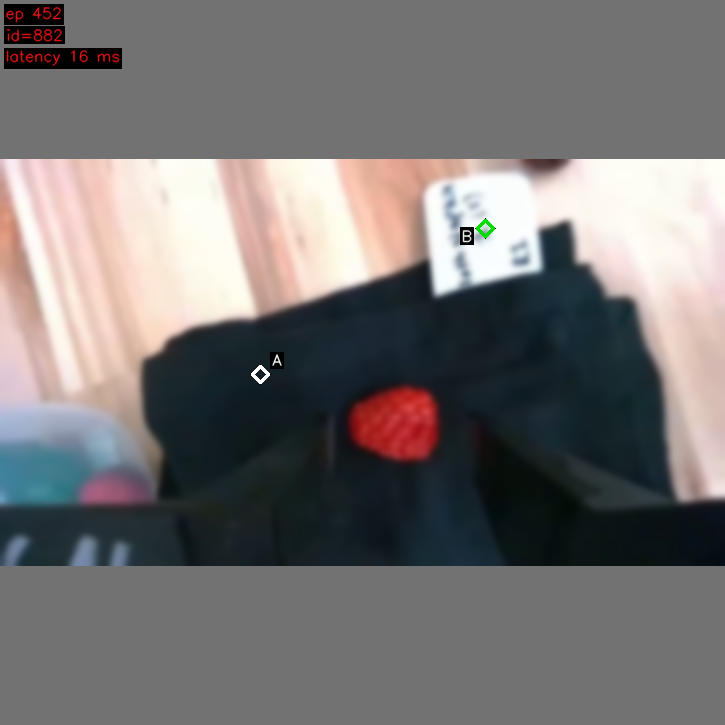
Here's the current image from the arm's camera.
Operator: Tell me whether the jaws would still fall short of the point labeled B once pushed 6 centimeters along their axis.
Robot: No.
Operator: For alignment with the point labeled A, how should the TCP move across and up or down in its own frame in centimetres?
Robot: left 4.3; up 1.4
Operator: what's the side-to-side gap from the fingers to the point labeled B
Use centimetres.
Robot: right 2.8
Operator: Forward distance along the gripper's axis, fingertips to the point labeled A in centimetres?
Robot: 0.6
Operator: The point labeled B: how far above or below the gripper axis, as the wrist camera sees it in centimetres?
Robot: up 5.5
